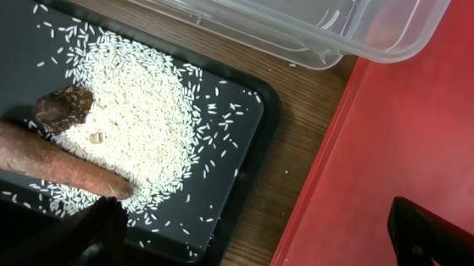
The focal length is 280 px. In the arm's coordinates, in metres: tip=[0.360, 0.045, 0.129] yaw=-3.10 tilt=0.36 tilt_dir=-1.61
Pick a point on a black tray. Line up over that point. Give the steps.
Black tray: at (239, 100)
Spot straight below the gripper: (251, 139)
Offset right in the image ≈ -0.011 m
Offset up in the image ≈ 0.032 m
Image right, in the arm's axes = (cos(yaw), sin(yaw)) = (cos(-3.10), sin(-3.10)) = (-0.999, -0.042)
Image up, in the arm's axes = (-sin(yaw), cos(yaw)) = (0.042, -0.999)
Move = offset right × image right + offset up × image up = -0.011 × (-0.999, -0.042) + 0.032 × (0.042, -0.999) = (0.012, -0.032) m
Goal = tip + move = (0.360, 0.045) + (0.012, -0.032) = (0.372, 0.013) m
Length of the move = √(0.012² + (-0.032)²) = 0.034 m
Lined up before moving (within 0.02 m)? 0.034 ≥ 0.02, so no
